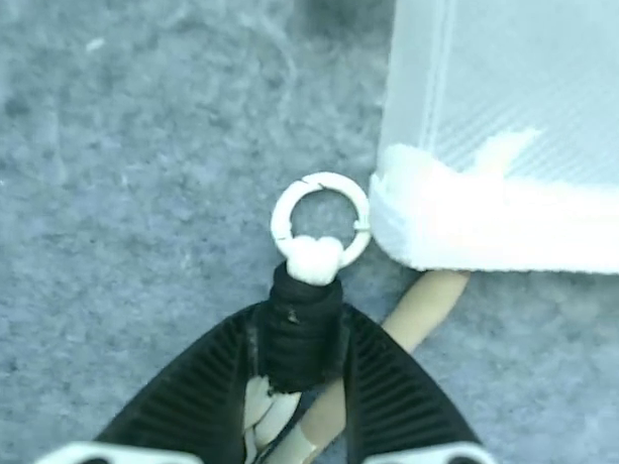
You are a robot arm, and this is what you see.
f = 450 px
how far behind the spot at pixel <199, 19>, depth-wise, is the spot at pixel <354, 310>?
About 0.027 m
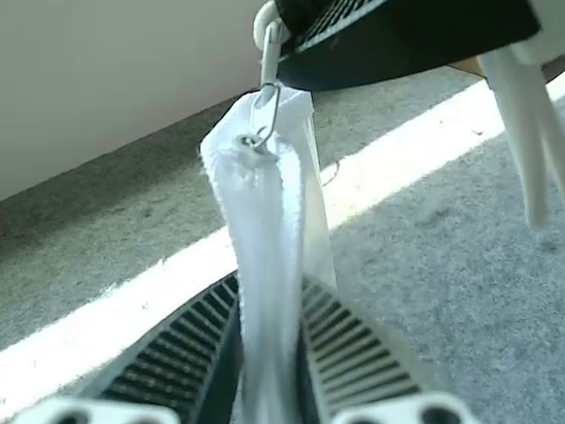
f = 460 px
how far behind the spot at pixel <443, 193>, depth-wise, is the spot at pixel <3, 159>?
About 0.064 m
